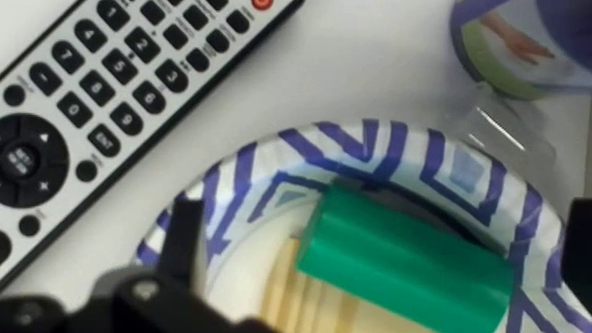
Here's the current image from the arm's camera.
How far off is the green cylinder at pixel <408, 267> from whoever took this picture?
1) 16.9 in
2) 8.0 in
2
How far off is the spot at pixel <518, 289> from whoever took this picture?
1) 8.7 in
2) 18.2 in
1
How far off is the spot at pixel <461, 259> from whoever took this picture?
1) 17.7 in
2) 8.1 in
2
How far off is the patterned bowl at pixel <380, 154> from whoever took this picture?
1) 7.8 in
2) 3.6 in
1
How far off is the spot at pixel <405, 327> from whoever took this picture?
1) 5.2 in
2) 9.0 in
2
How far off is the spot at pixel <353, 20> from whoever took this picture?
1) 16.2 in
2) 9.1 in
2
